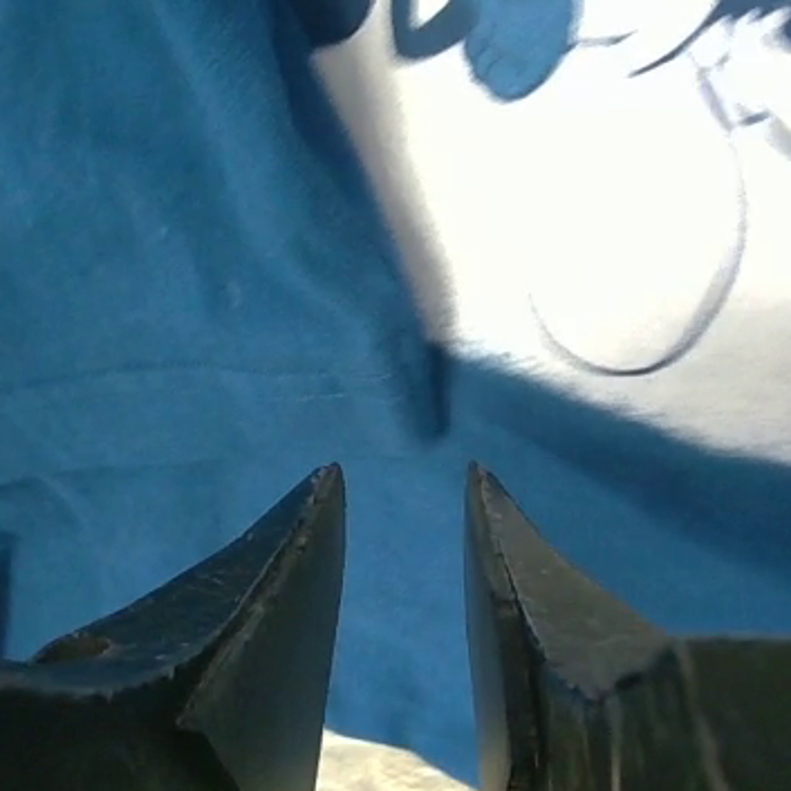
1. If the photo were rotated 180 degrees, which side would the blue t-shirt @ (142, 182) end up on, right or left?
Right
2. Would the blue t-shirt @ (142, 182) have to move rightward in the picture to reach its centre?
Yes
